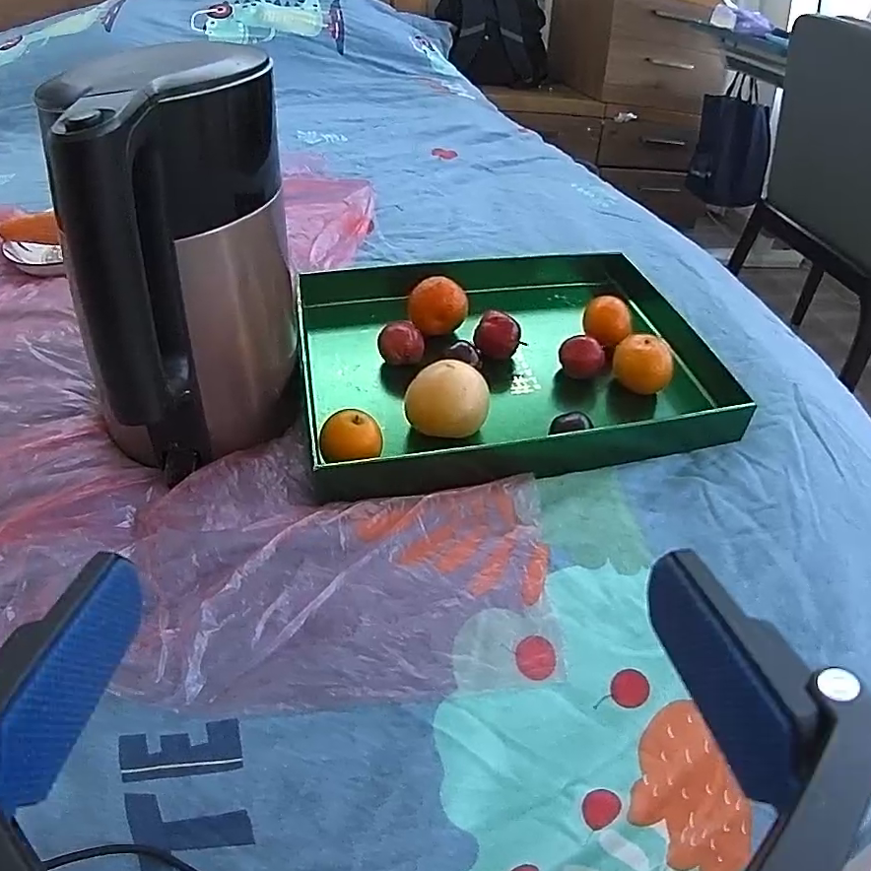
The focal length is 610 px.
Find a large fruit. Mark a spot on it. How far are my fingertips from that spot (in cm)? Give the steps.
Where the fingertips would meet: pixel (398, 546), depth ≈ 12.9 cm
Large fruit: pixel (447, 396), depth ≈ 36.4 cm
Ahead = object depth - fingertip depth = 36.4 - 12.9 = 23.5 cm
Right of the fingertips ≈ 3.2 cm
Down from the fingertips ≈ -2.6 cm
Total distance = √(ahead² + right² + down²) = √(23.5² + 3.2² + (-2.6)²) = 23.9 cm
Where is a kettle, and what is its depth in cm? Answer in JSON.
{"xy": [163, 161], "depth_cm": 24.7}
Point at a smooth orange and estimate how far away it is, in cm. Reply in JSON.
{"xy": [644, 361], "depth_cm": 39.8}
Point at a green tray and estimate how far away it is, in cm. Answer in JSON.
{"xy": [343, 307], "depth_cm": 49.7}
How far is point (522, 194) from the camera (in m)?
0.717
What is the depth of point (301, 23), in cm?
123.2
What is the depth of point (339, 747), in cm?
22.6
